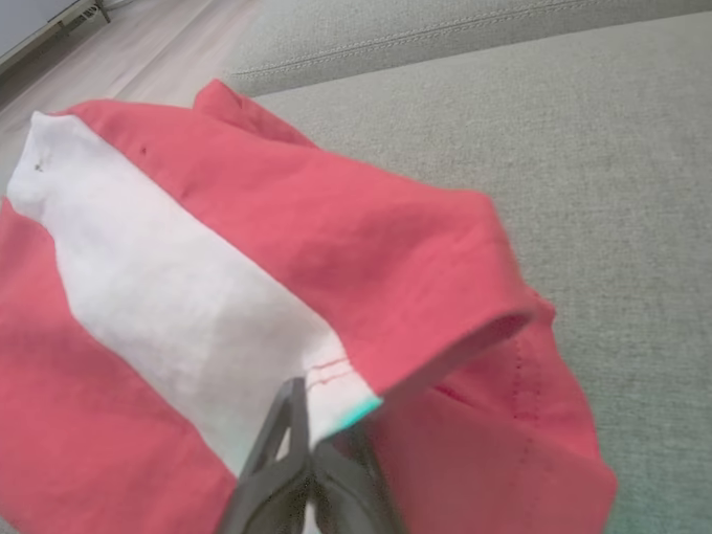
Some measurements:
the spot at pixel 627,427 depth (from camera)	14 cm
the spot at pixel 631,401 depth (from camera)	15 cm
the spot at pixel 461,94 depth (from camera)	31 cm
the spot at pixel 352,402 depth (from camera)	9 cm
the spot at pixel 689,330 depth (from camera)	16 cm
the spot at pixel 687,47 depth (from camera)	29 cm
